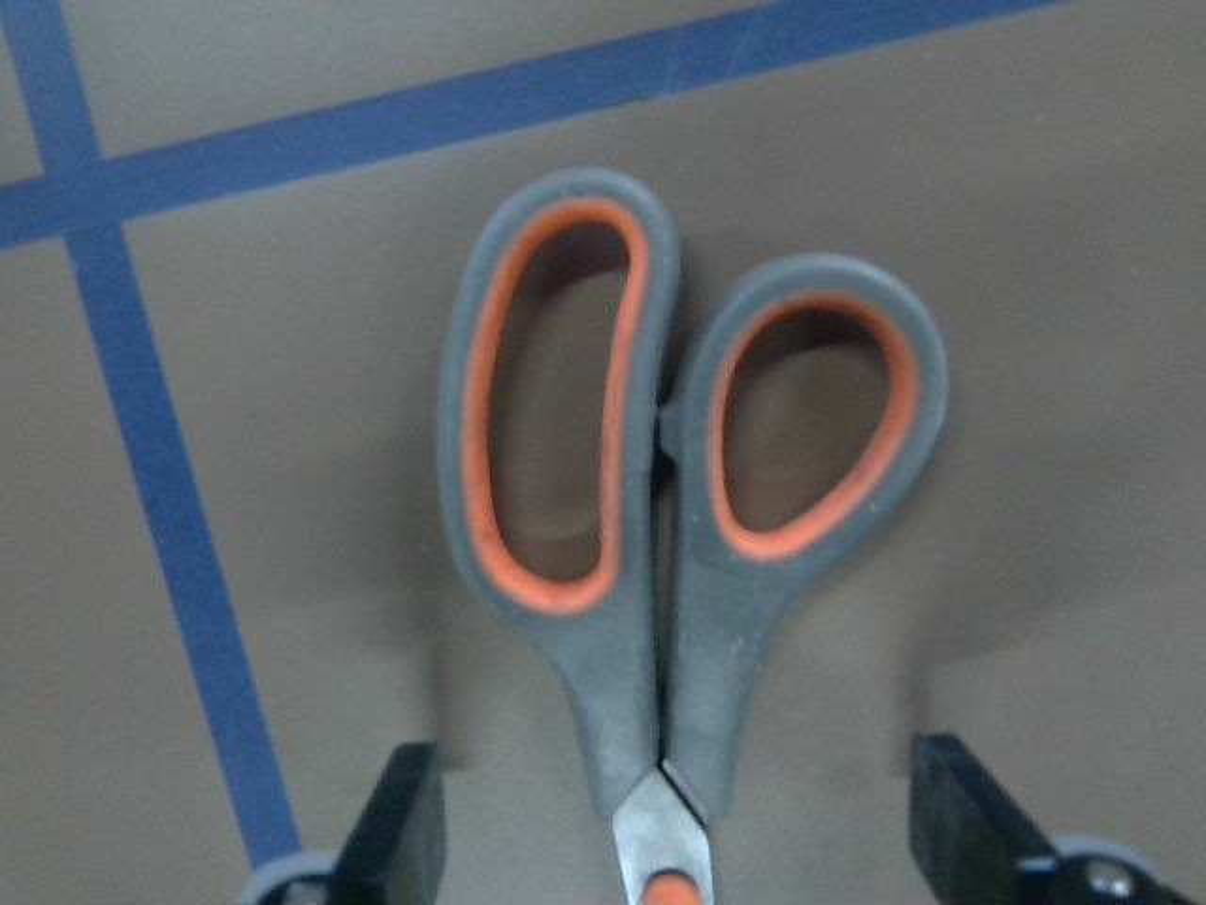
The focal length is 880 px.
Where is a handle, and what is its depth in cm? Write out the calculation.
Pixel: (592, 621)
Edges: (440, 484), (649, 494)
Size in pixels = √((649 − 440)² + (494 − 484)²) = 209 px
Real size ≈ 3.4 cm
Depth = focal length × real size / size in pixels = 880 × 3.4 / 209 = 14.3 cm
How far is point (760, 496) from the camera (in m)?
0.15
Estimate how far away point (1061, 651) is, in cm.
15.0
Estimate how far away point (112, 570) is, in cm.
15.1
